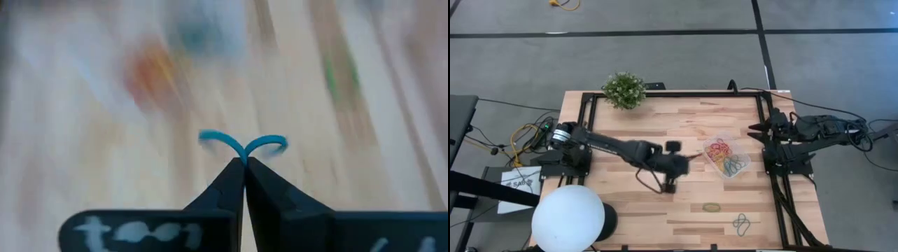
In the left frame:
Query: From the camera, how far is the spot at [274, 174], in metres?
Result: approximately 0.086 m
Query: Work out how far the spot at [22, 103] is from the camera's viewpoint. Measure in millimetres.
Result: approximately 358 mm
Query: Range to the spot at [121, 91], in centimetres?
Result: approximately 32.9 cm
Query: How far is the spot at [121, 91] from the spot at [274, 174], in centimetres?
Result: approximately 30.5 cm
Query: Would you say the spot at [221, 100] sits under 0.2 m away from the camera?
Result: no
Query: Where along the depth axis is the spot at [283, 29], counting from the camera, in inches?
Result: approximately 12.0 in
